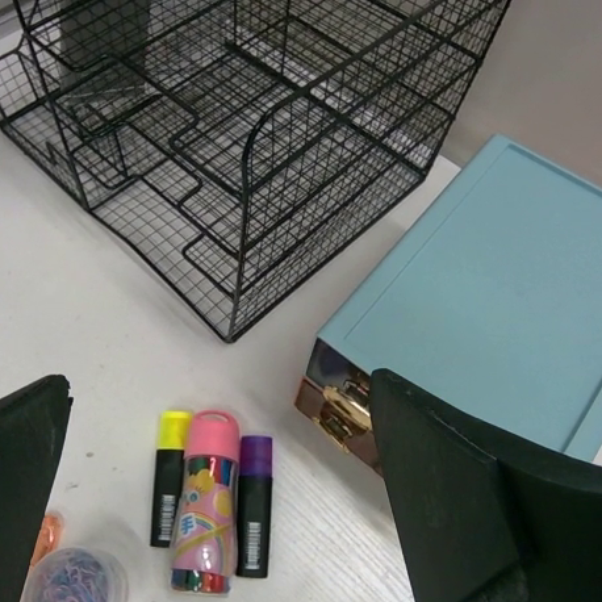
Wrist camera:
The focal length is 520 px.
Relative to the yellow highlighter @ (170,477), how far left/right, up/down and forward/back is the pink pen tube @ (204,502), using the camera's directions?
Right by 29 mm, down by 7 mm, back by 35 mm
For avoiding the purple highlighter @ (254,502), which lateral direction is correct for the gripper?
Left
